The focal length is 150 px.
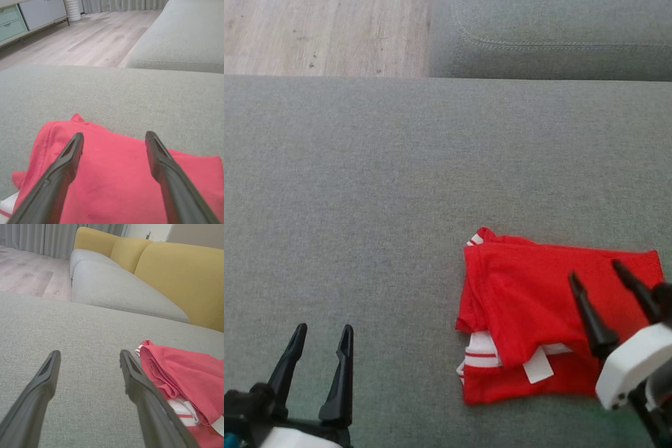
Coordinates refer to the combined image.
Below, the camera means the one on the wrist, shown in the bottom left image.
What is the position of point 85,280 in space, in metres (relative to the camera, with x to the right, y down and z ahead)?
(-0.156, -0.319, 0.874)

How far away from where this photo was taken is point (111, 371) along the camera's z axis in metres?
0.24

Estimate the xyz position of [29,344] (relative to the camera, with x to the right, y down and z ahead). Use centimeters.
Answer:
(-13.3, 1.4, 22.9)

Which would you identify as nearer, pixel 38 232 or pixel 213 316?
pixel 213 316

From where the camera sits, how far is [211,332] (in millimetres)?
585

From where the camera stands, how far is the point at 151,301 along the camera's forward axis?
0.78 meters

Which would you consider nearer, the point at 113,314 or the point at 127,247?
the point at 113,314

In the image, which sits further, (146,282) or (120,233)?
(120,233)

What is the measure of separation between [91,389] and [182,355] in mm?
159

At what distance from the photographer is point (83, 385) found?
8.03 inches

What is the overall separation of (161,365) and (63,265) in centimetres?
297.6

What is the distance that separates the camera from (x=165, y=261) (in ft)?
3.89

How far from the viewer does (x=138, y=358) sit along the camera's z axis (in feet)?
0.93

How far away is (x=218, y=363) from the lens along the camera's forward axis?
0.28 meters

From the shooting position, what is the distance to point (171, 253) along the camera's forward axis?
114.1cm

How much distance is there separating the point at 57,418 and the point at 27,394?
117 millimetres

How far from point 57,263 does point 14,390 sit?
3041 mm
